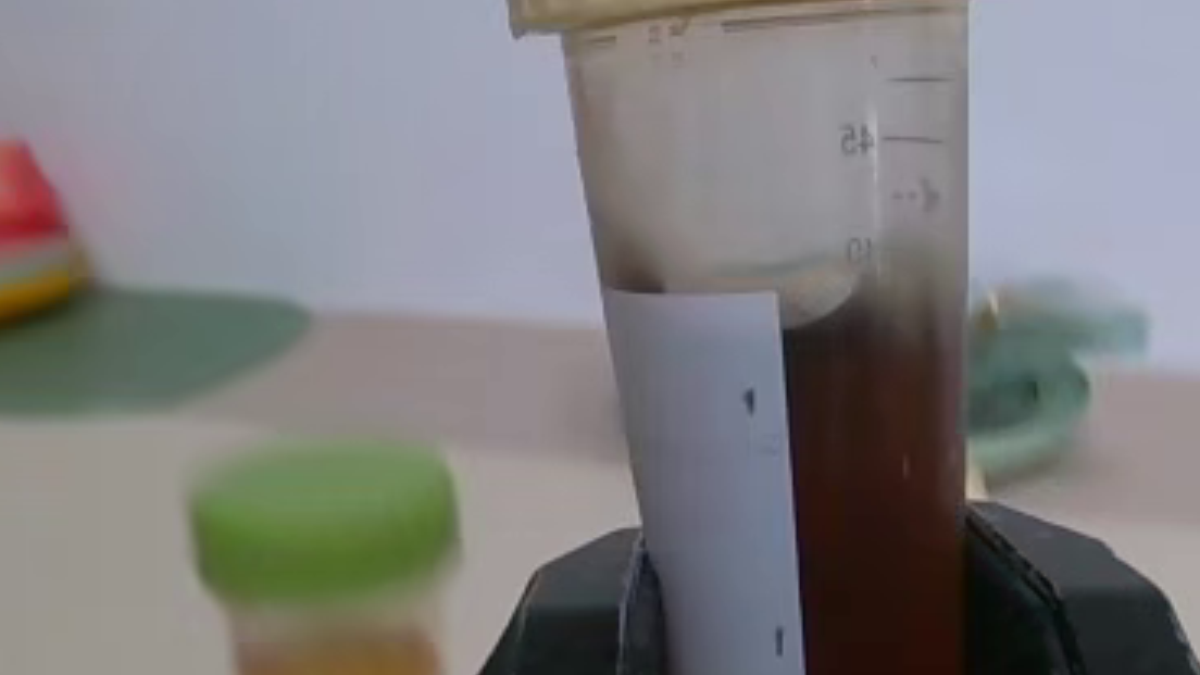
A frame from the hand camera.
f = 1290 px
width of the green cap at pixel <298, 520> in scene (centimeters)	3
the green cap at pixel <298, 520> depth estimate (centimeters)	16
